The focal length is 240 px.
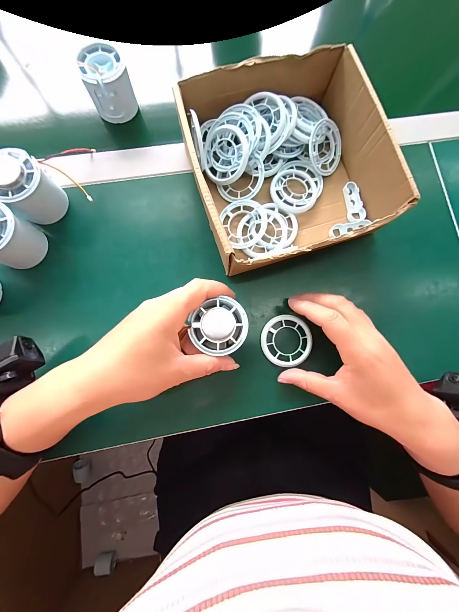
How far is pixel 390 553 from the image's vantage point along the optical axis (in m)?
0.18

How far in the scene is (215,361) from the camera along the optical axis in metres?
0.22

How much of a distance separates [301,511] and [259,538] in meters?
0.04

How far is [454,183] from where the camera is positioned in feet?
1.05

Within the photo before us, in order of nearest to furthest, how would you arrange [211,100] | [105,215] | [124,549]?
[211,100] < [105,215] < [124,549]

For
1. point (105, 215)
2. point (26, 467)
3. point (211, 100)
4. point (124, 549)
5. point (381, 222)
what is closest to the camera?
point (26, 467)

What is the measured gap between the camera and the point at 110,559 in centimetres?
80.8

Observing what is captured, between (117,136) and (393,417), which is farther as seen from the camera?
(117,136)

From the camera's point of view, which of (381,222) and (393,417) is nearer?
(393,417)

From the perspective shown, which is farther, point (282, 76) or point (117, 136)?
point (117, 136)

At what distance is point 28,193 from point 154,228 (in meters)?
0.12

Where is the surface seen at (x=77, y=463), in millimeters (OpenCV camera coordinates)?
(-526, 545, 841)

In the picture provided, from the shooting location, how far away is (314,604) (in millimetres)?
149

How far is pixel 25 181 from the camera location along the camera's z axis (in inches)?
9.18

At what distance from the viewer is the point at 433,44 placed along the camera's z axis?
1.961 ft

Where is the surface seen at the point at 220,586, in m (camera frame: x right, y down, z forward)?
(-0.006, 0.191, 0.165)

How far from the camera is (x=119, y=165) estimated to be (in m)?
0.31

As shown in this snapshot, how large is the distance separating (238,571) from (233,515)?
0.05 metres

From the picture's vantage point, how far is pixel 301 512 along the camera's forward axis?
21.1cm

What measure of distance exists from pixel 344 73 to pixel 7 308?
1.490 feet

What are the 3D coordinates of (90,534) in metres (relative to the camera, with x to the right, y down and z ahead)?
(-0.482, 0.791, 0.840)

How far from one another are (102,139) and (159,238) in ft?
0.55

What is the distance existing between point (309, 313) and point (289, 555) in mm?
187
